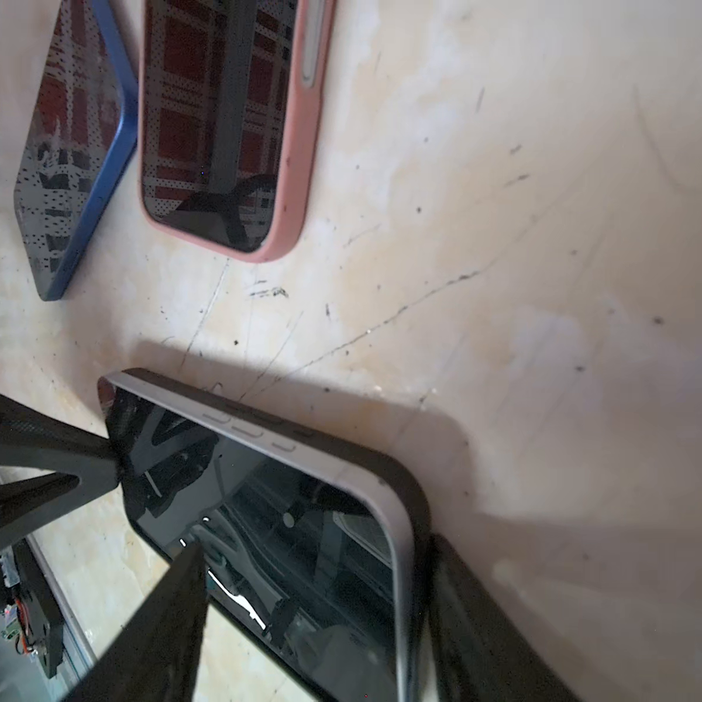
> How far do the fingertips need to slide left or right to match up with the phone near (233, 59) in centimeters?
1.8 centimeters to the left.
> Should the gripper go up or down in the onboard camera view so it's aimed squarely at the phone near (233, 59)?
Up.
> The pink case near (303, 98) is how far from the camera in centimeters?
About 9.3 centimeters.
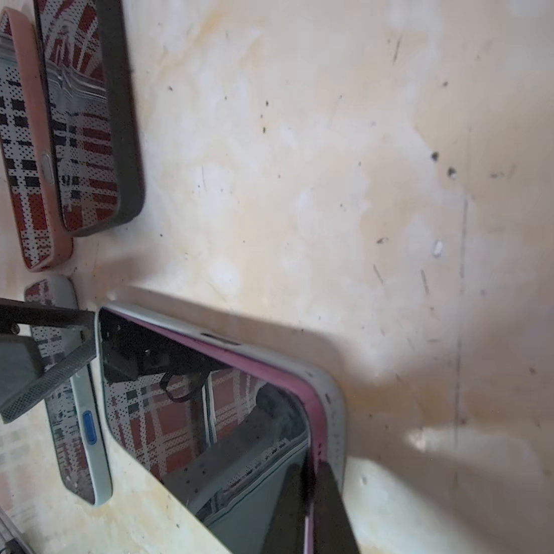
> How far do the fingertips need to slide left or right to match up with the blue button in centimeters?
14.0 centimeters to the left.
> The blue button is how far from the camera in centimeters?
About 22.2 centimeters.
